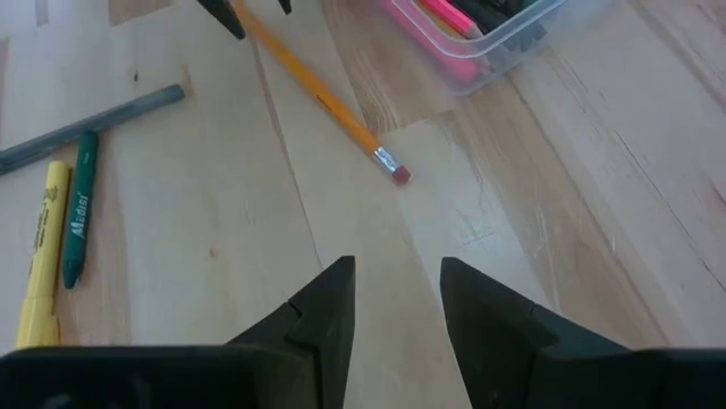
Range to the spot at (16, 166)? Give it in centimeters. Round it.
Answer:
21 cm
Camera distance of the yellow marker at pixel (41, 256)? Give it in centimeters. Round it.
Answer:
18 cm
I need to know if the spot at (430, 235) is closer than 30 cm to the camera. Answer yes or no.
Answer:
yes
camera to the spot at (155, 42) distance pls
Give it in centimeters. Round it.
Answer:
23 cm
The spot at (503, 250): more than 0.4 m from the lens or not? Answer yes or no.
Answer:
no
